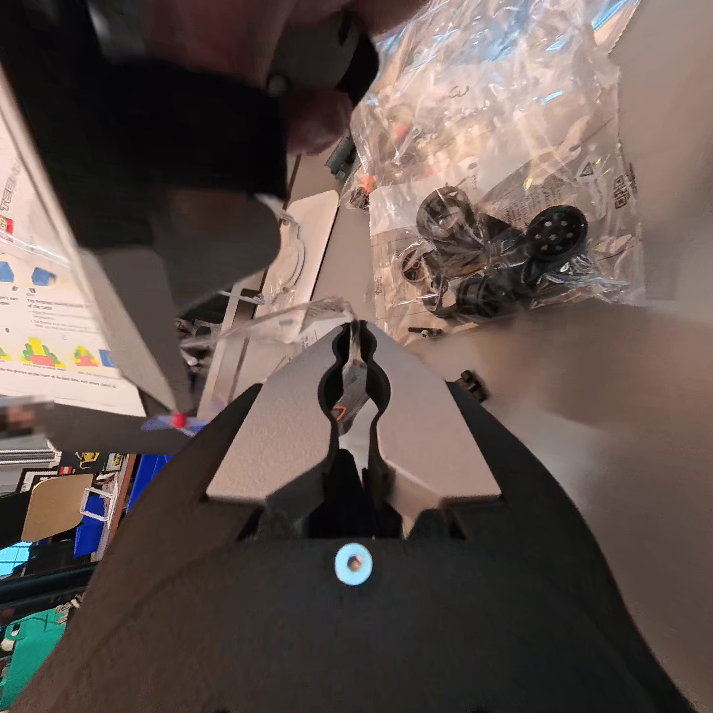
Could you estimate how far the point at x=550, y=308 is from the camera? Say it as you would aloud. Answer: One hundred ninety-four millimetres.
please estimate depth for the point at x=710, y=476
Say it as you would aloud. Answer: One hundred thirty-four millimetres.
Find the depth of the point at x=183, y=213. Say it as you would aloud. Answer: Eighty-two millimetres.
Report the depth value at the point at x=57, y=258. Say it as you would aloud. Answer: Three hundred thirty-three millimetres.
